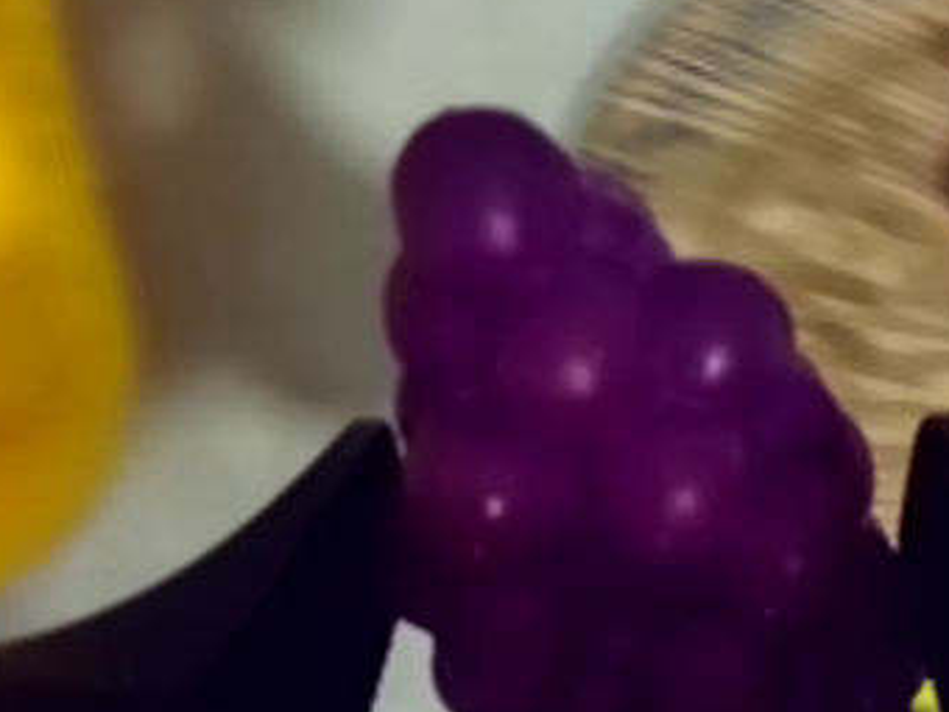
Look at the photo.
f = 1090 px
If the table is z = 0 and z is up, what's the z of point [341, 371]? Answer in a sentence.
Its height is 0 millimetres.
